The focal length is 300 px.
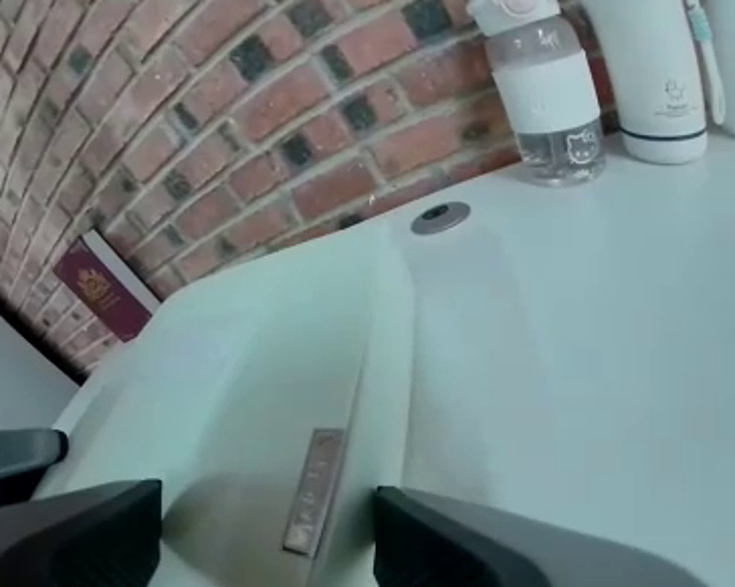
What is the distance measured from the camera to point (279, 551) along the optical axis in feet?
0.186

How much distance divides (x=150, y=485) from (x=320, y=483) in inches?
1.98

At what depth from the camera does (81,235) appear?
36.4 centimetres

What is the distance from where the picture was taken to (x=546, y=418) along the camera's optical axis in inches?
5.11

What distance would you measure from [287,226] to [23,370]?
0.895 m

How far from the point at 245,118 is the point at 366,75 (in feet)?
0.471

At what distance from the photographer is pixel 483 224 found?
0.264m

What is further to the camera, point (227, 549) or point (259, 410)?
point (259, 410)

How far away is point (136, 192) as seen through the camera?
14.48 inches

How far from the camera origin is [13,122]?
259mm

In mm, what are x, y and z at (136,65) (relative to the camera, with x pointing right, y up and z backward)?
(-252, 298, -264)

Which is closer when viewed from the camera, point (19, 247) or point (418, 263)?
point (418, 263)

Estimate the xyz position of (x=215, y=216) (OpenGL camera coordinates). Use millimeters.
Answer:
(-210, 117, -398)

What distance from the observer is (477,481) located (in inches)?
4.69

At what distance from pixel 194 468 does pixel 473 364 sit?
0.476 feet

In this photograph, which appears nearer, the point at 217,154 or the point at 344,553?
the point at 344,553

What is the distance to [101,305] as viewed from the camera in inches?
17.53
